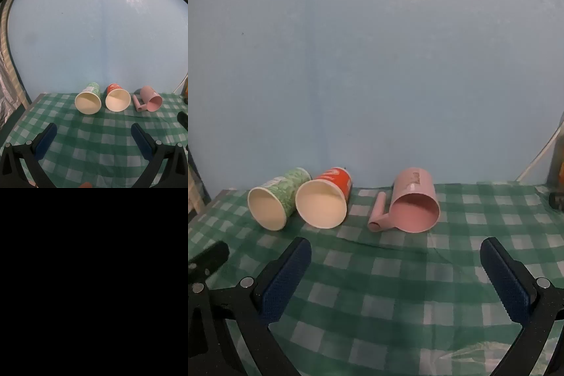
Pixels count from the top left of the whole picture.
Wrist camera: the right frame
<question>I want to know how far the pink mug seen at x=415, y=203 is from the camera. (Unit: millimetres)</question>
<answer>353 millimetres</answer>
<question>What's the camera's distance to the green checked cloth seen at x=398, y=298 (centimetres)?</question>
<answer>21.2 centimetres</answer>
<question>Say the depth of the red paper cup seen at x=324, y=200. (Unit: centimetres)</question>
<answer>38.1 centimetres</answer>
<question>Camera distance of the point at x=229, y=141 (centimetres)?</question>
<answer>41.9 centimetres</answer>
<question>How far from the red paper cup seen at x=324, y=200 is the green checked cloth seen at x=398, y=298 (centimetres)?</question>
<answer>23.4 centimetres</answer>
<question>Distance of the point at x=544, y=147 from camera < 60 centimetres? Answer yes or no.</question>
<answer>yes</answer>
